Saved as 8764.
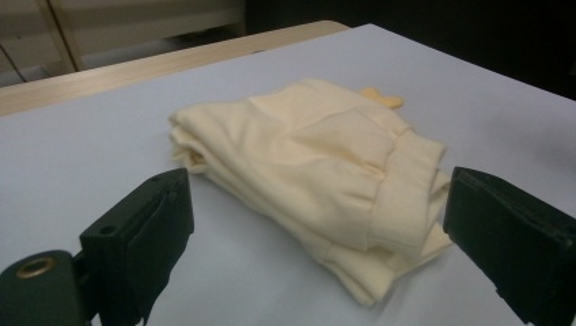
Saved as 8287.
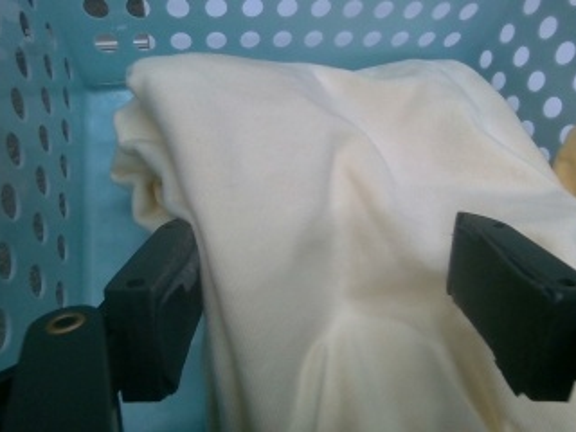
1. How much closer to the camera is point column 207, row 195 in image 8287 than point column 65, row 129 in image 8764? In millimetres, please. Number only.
166
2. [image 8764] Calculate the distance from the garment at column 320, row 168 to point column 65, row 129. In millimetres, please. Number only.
230
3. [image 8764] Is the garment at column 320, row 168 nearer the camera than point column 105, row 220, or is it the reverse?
point column 105, row 220
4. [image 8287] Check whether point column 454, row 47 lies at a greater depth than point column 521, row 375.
Yes.
